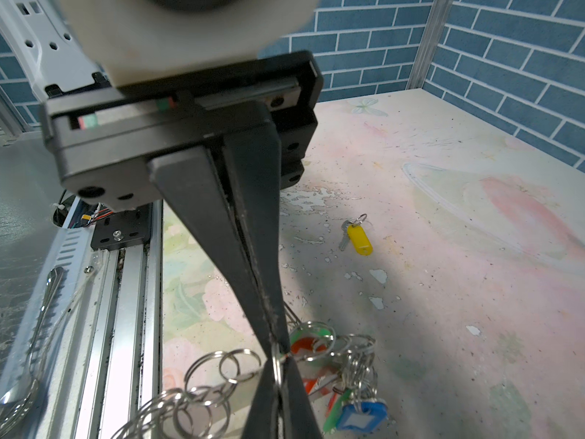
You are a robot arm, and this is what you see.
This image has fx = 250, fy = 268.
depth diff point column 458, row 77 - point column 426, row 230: 32.2 cm
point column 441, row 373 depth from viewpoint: 23.1 cm
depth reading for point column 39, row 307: 24.8 cm
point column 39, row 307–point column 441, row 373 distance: 41.6 cm
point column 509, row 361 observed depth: 24.3 cm
